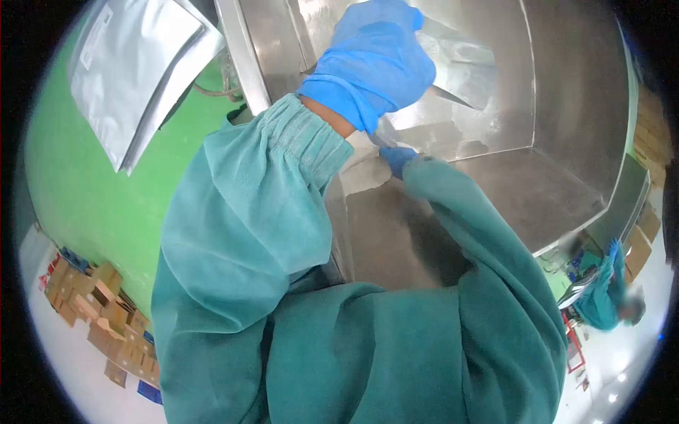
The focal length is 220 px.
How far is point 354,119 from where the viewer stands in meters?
0.107

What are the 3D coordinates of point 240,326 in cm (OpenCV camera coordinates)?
(-9.7, 10.0, 15.9)

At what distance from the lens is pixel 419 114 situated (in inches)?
21.22

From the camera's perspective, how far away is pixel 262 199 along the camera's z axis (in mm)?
109

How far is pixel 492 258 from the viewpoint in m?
0.221

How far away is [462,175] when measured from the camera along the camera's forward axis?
0.323 m

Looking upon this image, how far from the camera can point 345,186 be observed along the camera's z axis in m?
0.589

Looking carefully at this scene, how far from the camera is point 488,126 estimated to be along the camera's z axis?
1.781 ft

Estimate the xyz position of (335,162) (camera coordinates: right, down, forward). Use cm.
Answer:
(-0.7, -3.0, 12.1)

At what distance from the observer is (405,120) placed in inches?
21.46

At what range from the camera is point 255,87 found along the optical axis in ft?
0.428

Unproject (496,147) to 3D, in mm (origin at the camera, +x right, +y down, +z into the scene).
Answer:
(509, -232, 590)
